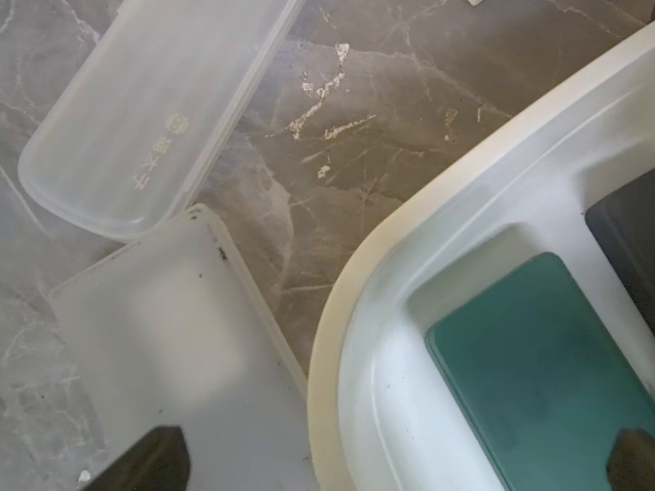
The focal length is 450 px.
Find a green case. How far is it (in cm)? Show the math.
Location: (549, 391)
Endpoints: (502, 480), (651, 398)
Size in pixels = sqrt((651 - 502)**2 + (480 - 398)**2) = 170 px
True size ~ 7.2 cm
Distance from the camera = focal length * true size / size in pixels = 450 * 7.2 / 170 = 19.1 cm
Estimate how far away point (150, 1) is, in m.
0.238
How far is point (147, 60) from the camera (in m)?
0.234
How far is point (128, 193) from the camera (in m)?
0.212
